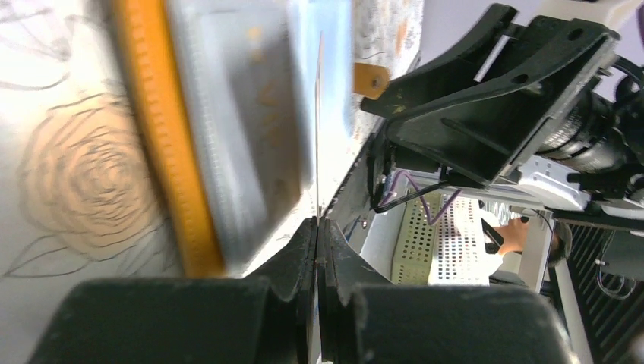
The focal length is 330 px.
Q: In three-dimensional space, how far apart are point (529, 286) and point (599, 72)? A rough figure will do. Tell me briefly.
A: A string stretched from point (529, 286) to point (599, 72) would measure 965mm.
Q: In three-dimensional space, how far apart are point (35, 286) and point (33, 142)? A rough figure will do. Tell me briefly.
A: A string stretched from point (35, 286) to point (33, 142) would measure 30mm.
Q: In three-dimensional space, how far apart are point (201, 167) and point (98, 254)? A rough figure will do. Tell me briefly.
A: A string stretched from point (201, 167) to point (98, 254) would measure 34mm.
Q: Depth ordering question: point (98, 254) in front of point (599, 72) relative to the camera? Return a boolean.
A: true
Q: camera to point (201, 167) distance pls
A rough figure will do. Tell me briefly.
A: The camera sees point (201, 167) at a depth of 98mm.
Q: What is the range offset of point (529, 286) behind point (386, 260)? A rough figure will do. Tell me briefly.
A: The range offset of point (529, 286) beyond point (386, 260) is 301mm.
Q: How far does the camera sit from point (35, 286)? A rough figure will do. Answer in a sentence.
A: Seen from the camera, point (35, 286) lies at a depth of 68mm.
